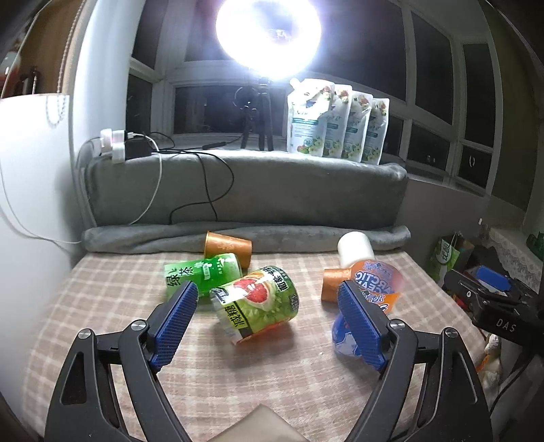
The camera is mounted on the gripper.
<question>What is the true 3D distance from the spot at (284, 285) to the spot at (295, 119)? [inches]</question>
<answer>17.5 inches.</answer>
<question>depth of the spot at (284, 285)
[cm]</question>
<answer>25.3 centimeters.</answer>
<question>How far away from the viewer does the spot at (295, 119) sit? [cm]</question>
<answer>51.0 centimeters.</answer>
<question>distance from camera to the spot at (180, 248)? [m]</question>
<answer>0.413 meters.</answer>
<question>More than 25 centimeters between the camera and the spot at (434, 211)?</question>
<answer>Yes.</answer>
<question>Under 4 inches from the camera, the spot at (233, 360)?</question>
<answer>No.</answer>
